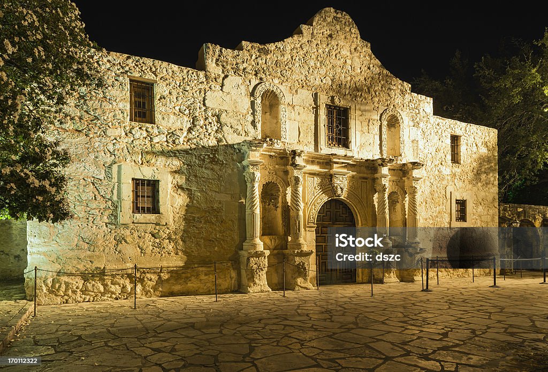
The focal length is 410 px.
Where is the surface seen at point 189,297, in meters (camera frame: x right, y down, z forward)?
(-2.12, 2.78, 10.29)

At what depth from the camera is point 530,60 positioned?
18.6 m

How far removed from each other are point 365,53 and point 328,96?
2.39m

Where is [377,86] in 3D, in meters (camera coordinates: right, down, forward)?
(3.64, -3.50, 14.54)

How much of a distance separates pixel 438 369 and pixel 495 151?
49.8 ft

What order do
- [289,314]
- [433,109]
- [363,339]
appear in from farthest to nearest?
[433,109] > [289,314] > [363,339]

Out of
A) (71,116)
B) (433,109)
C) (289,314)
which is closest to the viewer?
(289,314)

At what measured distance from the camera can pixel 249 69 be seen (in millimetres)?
12164

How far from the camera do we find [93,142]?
9.81 meters

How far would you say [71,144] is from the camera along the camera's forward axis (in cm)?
957

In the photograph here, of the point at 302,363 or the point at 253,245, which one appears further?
the point at 253,245

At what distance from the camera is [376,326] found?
7.02m

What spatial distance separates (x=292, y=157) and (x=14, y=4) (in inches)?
305

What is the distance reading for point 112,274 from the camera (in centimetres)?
975

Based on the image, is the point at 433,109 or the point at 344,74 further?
the point at 433,109

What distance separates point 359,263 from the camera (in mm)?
13602

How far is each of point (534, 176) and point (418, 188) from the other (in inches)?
385

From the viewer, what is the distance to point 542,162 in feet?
61.8

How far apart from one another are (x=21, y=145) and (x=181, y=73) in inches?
222

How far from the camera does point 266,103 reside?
42.4 ft

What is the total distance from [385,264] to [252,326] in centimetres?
761

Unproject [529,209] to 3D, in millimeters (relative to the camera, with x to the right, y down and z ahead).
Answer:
(11491, 1037, 18547)

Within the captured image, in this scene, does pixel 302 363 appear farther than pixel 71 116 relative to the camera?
No
